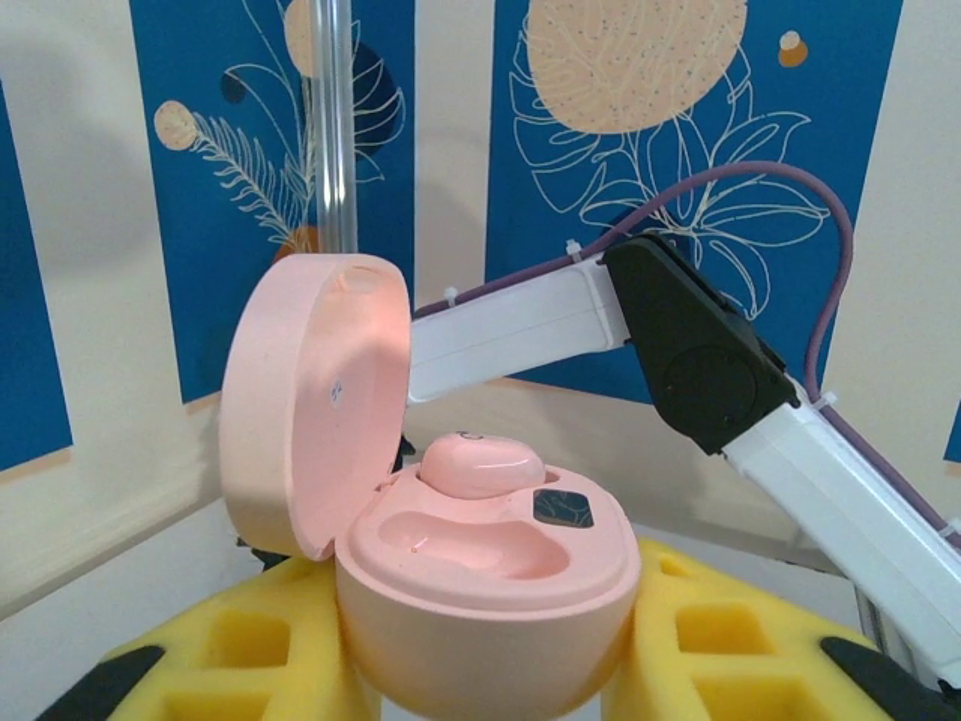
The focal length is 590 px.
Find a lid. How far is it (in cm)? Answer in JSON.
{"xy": [319, 364], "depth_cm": 7.7}
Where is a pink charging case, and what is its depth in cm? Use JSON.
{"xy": [485, 600], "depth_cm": 5.9}
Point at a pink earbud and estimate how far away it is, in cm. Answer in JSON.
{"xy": [469, 466], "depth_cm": 8.4}
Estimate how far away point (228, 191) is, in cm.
70.9
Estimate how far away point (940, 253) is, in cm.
57.4
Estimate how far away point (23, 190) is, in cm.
51.5
